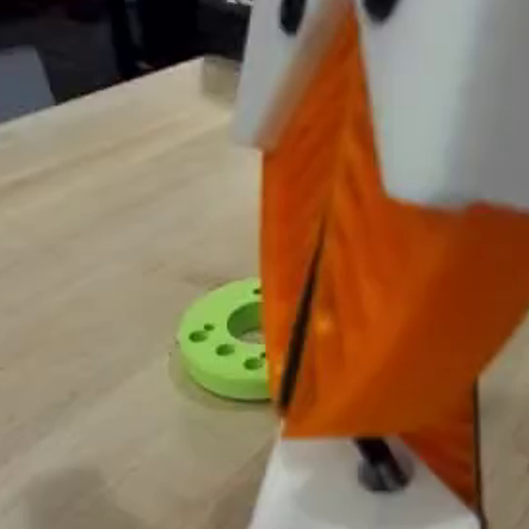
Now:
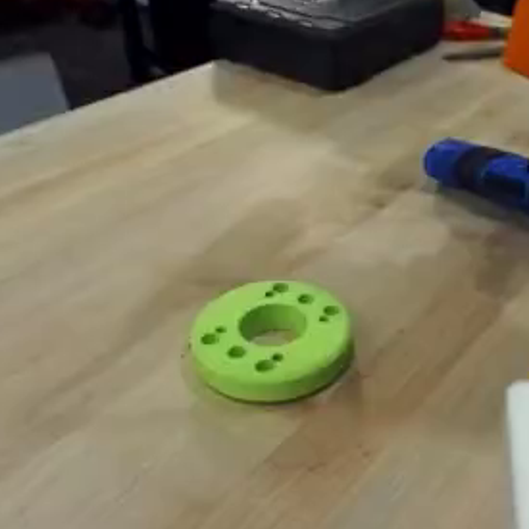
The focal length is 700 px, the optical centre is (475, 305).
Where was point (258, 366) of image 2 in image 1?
[247, 364]
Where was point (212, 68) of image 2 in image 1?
[199, 63]
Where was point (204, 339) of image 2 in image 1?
[192, 336]
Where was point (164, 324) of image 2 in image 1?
[151, 321]
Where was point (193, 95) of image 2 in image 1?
[180, 90]
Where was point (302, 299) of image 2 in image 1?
hidden
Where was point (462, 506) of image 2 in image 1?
hidden
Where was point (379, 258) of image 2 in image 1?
hidden
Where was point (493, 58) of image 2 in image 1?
hidden
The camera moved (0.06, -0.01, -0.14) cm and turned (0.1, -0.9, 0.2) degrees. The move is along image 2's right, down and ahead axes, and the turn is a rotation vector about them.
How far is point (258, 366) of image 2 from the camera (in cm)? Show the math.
In image 1: (247, 364)
Lens distortion: small
Without the rotation = (247, 364) rotated by (-0.1, 0.9, -0.2) degrees = (259, 366)
Disparity in x = 259 − 258 = 1 px, too small to triangulate
Depth by eye ≈ 37.4 cm
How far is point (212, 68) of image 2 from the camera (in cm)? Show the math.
In image 1: (199, 63)
Lens distortion: small
Without the rotation = (199, 63) rotated by (-0.1, 0.9, -0.2) degrees = (211, 67)
Disparity in x = 211 − 212 = -1 px, too small to triangulate
Depth by eye ≈ 73.7 cm
